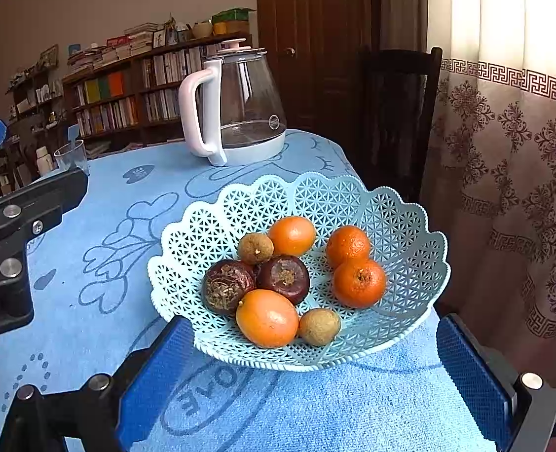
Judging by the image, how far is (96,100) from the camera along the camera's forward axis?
78.73 inches

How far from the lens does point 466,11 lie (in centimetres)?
66.0

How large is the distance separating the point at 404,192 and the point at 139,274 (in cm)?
113.0

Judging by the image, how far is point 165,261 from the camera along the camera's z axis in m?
0.22

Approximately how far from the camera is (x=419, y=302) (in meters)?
0.17

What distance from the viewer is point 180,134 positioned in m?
2.09

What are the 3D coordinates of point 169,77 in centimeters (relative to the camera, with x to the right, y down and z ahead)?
(-77.2, -101.5, 182.7)

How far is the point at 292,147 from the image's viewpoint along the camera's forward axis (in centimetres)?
52.1

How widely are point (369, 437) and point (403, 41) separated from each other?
1.66 meters

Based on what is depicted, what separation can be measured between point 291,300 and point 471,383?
0.490 ft

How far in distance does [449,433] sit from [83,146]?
0.70 metres

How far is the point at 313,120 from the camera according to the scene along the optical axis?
1998mm

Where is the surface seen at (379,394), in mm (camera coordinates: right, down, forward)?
(58, 100, 152)

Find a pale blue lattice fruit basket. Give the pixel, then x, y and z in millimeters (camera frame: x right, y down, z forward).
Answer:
(380,216), at (93, -9, 264)

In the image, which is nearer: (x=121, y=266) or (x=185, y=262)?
(x=185, y=262)

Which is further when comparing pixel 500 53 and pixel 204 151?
pixel 500 53

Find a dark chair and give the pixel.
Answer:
(400, 117)

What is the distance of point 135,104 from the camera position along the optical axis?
1.97 meters

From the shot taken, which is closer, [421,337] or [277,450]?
[277,450]
